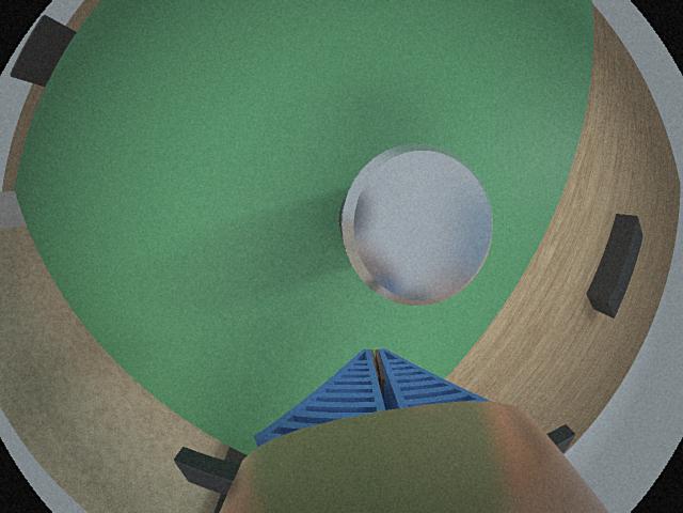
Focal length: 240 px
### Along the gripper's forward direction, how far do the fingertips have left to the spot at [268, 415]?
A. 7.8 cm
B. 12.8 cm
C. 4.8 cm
B. 12.8 cm

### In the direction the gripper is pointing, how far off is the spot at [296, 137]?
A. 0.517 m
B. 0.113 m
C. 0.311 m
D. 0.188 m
B. 0.113 m

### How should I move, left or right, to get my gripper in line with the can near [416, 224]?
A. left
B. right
B. right

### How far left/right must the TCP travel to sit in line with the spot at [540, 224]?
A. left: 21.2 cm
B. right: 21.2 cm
B. right: 21.2 cm

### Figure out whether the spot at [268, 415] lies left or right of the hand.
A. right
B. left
B. left

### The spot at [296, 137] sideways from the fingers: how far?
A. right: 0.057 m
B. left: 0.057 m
B. left: 0.057 m

